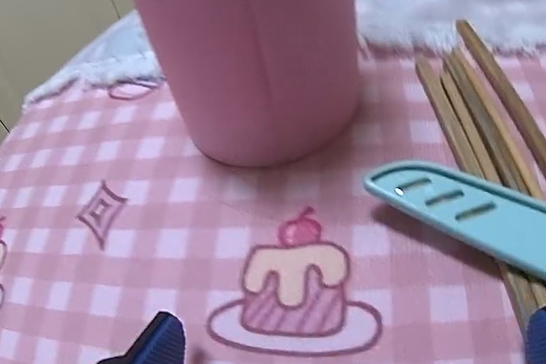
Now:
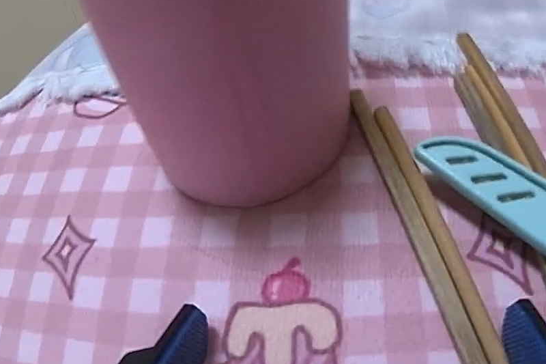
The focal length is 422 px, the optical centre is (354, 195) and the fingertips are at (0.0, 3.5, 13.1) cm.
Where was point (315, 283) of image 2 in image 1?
[327, 228]
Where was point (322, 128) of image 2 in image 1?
[335, 98]
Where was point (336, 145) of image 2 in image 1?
[348, 113]
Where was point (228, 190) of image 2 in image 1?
[250, 151]
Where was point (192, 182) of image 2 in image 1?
[218, 145]
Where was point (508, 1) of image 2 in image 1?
out of view
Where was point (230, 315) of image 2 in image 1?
[249, 256]
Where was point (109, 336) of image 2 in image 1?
[137, 280]
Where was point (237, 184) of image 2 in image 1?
[258, 145]
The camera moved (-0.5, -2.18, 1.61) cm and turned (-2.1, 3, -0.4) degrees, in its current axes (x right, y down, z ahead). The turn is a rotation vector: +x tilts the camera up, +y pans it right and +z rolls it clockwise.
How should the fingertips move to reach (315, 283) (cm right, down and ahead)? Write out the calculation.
In image 1: (327, 228)
Lens distortion: small
Without the rotation = (327, 228) rotated by (2.1, -3, 0.4) degrees = (305, 212)
Shift in y = 212 - 283 = -71 px
Pixels from centre = 212 - 195 = 17 px
Depth = (focal length * move down - pixels from centre * move ahead) / shift = (422 * (-2.18) - 17 * 1.61) / (-71) = (-919.96 - 27.37) / (-71) = -947.33 / (-71) = 13.3 cm
Right of the camera = (x - centre x) * depth / focal length = (315 - 354) * 13.3 / 422 = -1.2 cm
Down from the camera = (y - centre y) * depth / focal length = (283 - 195) * 13.3 / 422 = 2.8 cm
Offset = (right, down, depth) - fingertips = (-1.2, 2.8, 13.3) - (0.0, 3.5, 13.1) = (-1.2, -0.7, 0.2) cm
Would the fingertips close on that exact spot? yes
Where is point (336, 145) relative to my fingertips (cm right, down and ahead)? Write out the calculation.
In image 1: (348, 113)
Lens distortion: small
Without the rotation = (348, 113) rotated by (2.1, -3, 0.4) degrees = (326, 97)
Shift in y = 97 - 145 = -48 px
Pixels from centre = 97 - 195 = -98 px
Depth = (focal length * move down - pixels from centre * move ahead) / shift = (422 * (-2.18) - (-98) * 1.61) / (-48) = (-919.96 - (-157.78)) / (-48) = -762.18 / (-48) = 15.9 cm
Right of the camera = (x - centre x) * depth / focal length = (336 - 354) * 15.9 / 422 = -0.7 cm
Down from the camera = (y - centre y) * depth / focal length = (145 - 195) * 15.9 / 422 = -1.9 cm
Offset = (right, down, depth) - fingertips = (-0.7, -1.9, 15.9) - (0.0, 3.5, 13.1) = (-0.7, -5.4, 2.8) cm
Would the fingertips close on that exact spot? no
